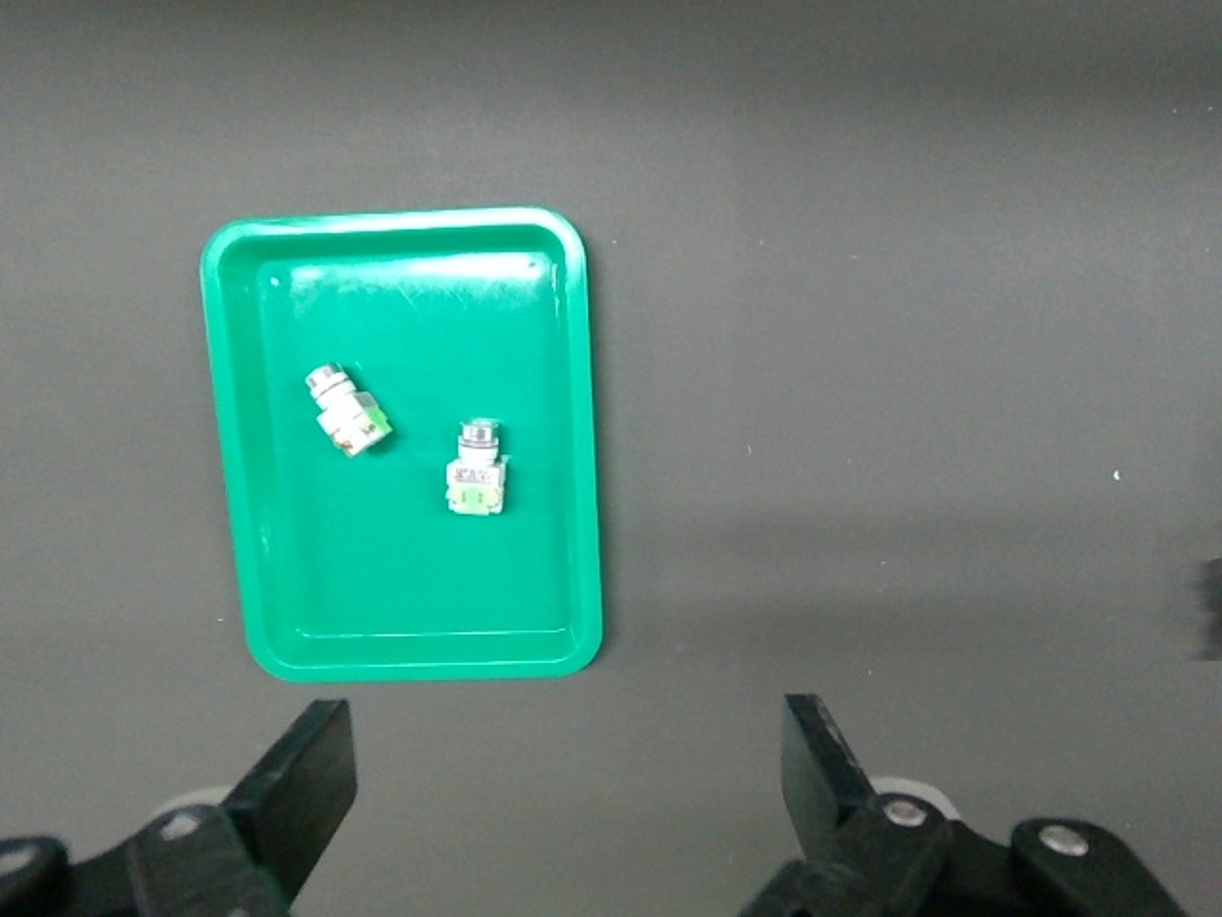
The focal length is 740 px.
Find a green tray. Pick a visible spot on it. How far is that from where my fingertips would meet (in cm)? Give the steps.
Where the fingertips would meet: at (570, 746), depth: about 16.4 cm
Green tray: at (451, 314), depth: about 52.9 cm
Forward = object depth - fingertip depth = 52.9 - 16.4 = 36.5 cm
Right of the fingertips: about -10.8 cm
Down from the fingertips: about -17.1 cm
Distance = sqrt(forward^2 + right^2 + down^2) = sqrt(36.5^2 + (-10.8)^2 + (-17.1)^2) = 41.7 cm
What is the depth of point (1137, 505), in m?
0.537
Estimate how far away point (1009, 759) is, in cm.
57.3
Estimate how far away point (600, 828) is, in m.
0.593
